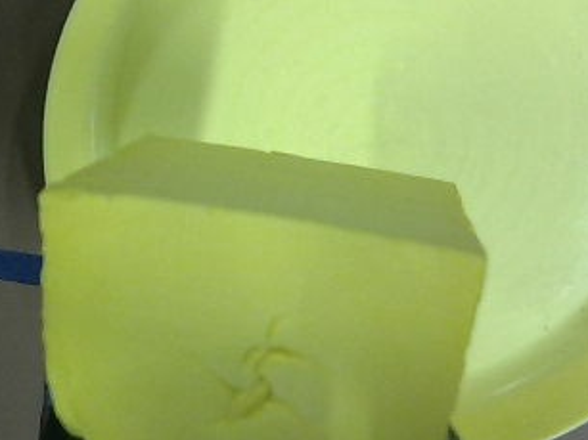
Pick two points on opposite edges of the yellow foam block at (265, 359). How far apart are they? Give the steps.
Physical size ≈ 5.9 cm
Edge pixels: (46, 359), (464, 359)
Size in pixels = 464 - 46 = 418 px
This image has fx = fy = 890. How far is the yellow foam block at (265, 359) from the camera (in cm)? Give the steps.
Depth = focal length * physical size / size in pixels = 890 * 5.9 / 418 = 12.6 cm
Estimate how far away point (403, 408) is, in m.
0.123
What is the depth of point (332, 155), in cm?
24.3
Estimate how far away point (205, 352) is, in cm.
12.6
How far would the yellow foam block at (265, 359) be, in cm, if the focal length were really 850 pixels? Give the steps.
Depth = focal length * physical size / size in pixels = 850 * 5.9 / 418 = 12.0 cm
